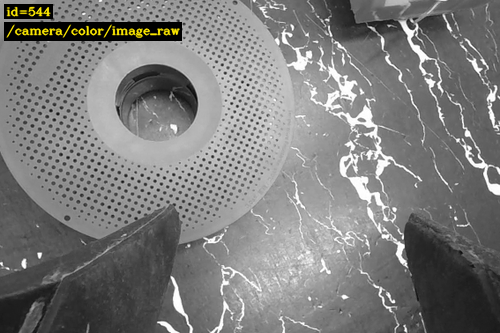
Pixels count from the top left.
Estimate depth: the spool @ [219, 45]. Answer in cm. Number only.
27.9
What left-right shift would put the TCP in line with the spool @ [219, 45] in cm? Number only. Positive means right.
-5.3
